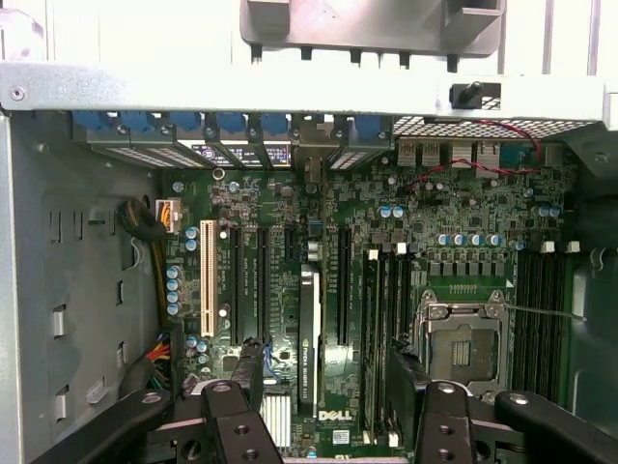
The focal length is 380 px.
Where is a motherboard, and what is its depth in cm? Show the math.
Pixel: (340, 266)
Opposite edges: (169, 314), (525, 295)
Apparent size = √((525 − 169)² + (314 − 295)²) = 357 px
Actual size ≈ 27.8 cm
Depth = focal length × actual size / apparent size = 380 × 27.8 / 357 = 29.6 cm
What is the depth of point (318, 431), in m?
0.30
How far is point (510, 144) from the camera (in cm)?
27.4
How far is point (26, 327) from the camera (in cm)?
15.1
